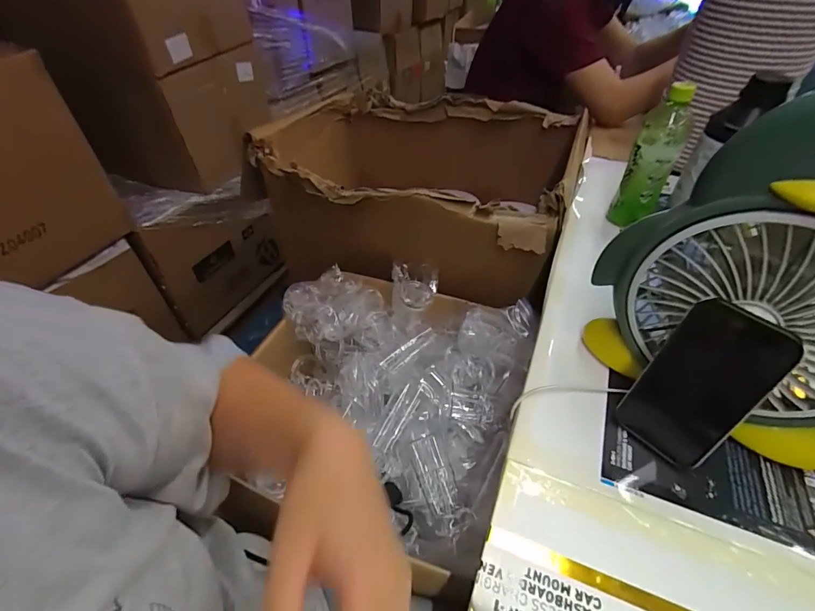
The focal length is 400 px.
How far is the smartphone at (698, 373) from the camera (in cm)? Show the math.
Edge pixels: (762, 318), (651, 450)
Physical span across the line of sight ≈ 14.7 cm
Span in pixels = sqrt((762 - 651)^2 + (450 - 318)^2) = 172 px
Distance = focal length * physical span / span in pixels = 400 * 14.7 / 172 = 34.2 cm
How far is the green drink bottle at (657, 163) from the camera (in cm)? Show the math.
Edge pixels: (686, 81), (621, 227)
Physical span across the line of sight ≈ 23.8 cm
Span in pixels = sqrt((686 - 621)^2 + (227 - 81)^2) = 160 px
Distance = focal length * physical span / span in pixels = 400 * 23.8 / 160 = 59.5 cm
